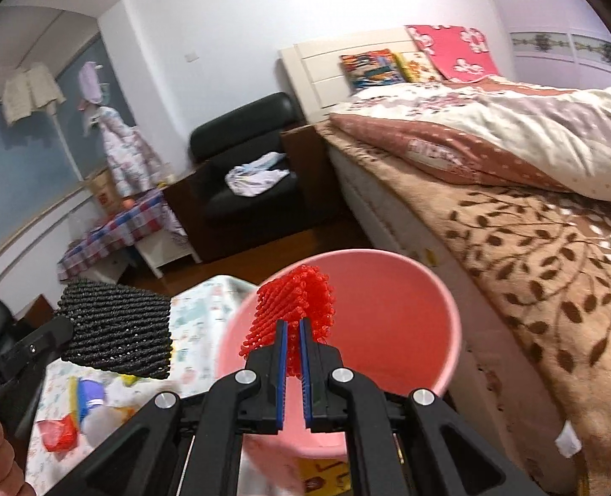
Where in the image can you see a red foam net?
[296,308]

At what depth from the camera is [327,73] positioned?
1.493 meters

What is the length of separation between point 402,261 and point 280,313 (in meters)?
0.168

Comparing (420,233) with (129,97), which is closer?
(420,233)

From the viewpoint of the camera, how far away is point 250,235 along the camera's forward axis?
142.6 centimetres

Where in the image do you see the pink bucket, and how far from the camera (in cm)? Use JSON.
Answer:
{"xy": [402, 313], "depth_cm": 27.9}

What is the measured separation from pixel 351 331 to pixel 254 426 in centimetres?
29.5

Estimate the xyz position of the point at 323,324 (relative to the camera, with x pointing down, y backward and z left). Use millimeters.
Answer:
(38, -125, -9)

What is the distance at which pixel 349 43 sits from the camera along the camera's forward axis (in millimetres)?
1388

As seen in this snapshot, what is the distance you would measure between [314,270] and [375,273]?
17.1cm

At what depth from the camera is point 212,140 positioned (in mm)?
1619

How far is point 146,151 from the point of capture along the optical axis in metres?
1.558

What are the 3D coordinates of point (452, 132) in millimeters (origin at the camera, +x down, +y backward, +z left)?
(-204, -370, -258)

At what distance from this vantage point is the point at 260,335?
0.142 meters

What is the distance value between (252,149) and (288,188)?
1.799 ft

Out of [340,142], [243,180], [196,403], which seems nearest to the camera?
[196,403]

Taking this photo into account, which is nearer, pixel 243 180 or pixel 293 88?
pixel 243 180

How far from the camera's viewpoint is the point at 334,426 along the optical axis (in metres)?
0.063

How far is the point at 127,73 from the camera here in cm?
130.1
